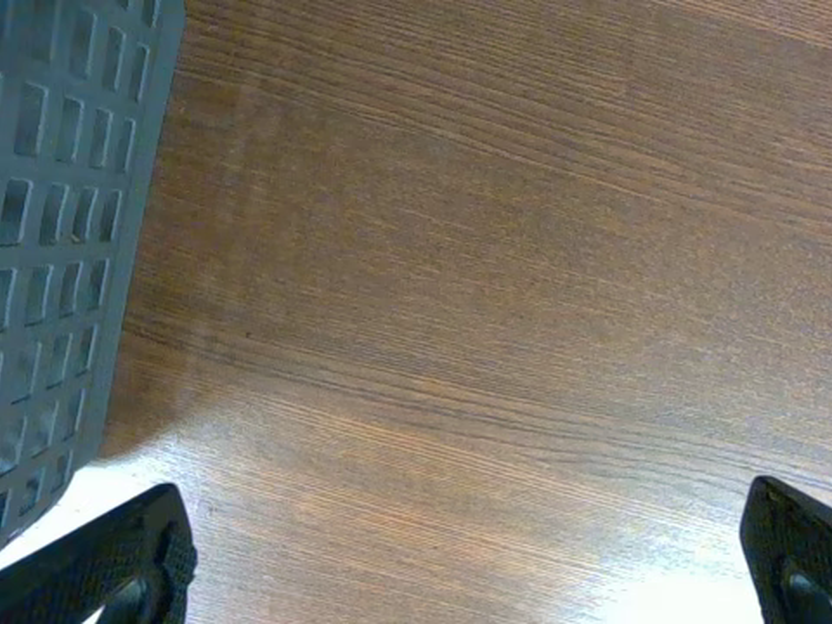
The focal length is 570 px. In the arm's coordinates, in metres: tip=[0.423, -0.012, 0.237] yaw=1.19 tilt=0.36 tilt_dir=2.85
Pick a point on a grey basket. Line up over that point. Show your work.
Grey basket: pixel (42, 71)
Spot straight below the gripper: (483, 331)
Gap right in the picture ~ -0.175 m
Gap up in the picture ~ 0.115 m
Picture right, in the arm's axes = (cos(yaw), sin(yaw)) = (cos(1.19), sin(1.19)) = (0.372, 0.928)
Picture up, in the arm's axes = (-sin(yaw), cos(yaw)) = (-0.928, 0.372)
Move = gap right * picture right + gap up * picture up = -0.175 * (0.372, 0.928) + 0.115 * (-0.928, 0.372) = (-0.172, -0.120) m
Target = tip + move = (0.423, -0.012) + (-0.172, -0.120) = (0.251, -0.132) m
Distance to move = sqrt((-0.172)**2 + (-0.120)**2) = 0.210 m
Lined up before moving (within 0.02 m)? 0.210 >= 0.02, so no
